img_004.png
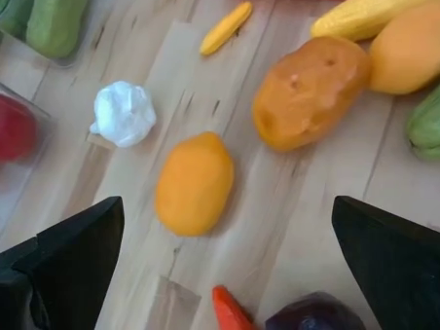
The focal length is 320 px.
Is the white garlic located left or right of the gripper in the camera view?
Left.
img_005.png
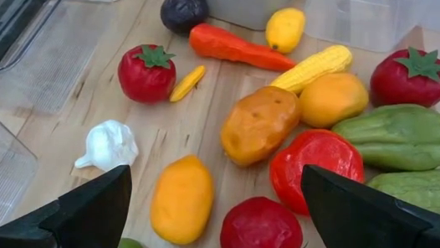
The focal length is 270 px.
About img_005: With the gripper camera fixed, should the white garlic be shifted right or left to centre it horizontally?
Right.
